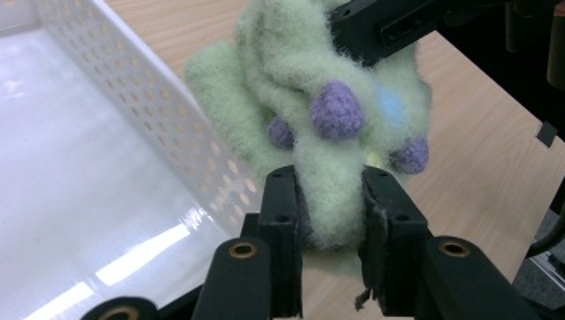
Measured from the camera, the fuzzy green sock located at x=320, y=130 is 8.8 centimetres away.
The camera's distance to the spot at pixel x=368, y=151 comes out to 11.6 centimetres.
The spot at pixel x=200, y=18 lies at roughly 35.9 centimetres from the camera.
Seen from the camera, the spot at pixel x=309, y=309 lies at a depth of 23.2 centimetres.
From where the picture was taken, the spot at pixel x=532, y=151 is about 39.7 centimetres away.
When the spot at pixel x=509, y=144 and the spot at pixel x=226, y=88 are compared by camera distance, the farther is the spot at pixel x=509, y=144.
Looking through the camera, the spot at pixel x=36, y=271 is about 20.3 centimetres away.
